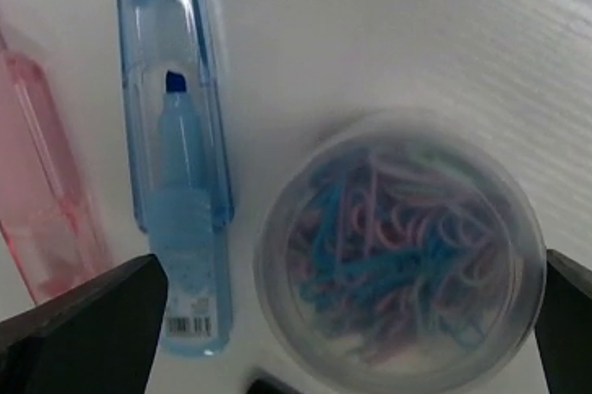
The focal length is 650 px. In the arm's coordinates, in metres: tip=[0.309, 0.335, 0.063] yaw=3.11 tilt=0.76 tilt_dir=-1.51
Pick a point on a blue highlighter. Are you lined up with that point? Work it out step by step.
Blue highlighter: at (178, 171)
Spot straight below the gripper: (344, 268)
Error right in the picture ≈ -0.048 m
Error up in the picture ≈ 0.021 m
Picture right, in the arm's axes = (cos(yaw), sin(yaw)) = (cos(3.11), sin(3.11)) = (-1.000, 0.032)
Picture up, in the arm's axes = (-sin(yaw), cos(yaw)) = (-0.032, -1.000)
Move = error right × picture right + error up × picture up = -0.048 × (-1.000, 0.032) + 0.021 × (-0.032, -1.000) = (0.047, -0.023) m
Goal = tip + move = (0.309, 0.335) + (0.047, -0.023) = (0.356, 0.312) m
Distance to move = √(0.047² + (-0.023)²) = 0.052 m
Lined up (within 0.02 m)? 0.052 ≥ 0.02, so no
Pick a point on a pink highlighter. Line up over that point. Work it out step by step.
Pink highlighter: at (5, 140)
Spot straight below the gripper: (344, 268)
Error right in the picture ≈ -0.096 m
Error up in the picture ≈ 0.029 m
Picture right, in the arm's axes = (cos(yaw), sin(yaw)) = (cos(3.11), sin(3.11)) = (-1.000, 0.032)
Picture up, in the arm's axes = (-sin(yaw), cos(yaw)) = (-0.032, -1.000)
Move = error right × picture right + error up × picture up = -0.096 × (-1.000, 0.032) + 0.029 × (-0.032, -1.000) = (0.095, -0.032) m
Goal = tip + move = (0.309, 0.335) + (0.095, -0.032) = (0.404, 0.303) m
Distance to move = √(0.095² + (-0.032)²) = 0.100 m
Lined up before the move (within 0.02 m)? 0.100 ≥ 0.02, so no
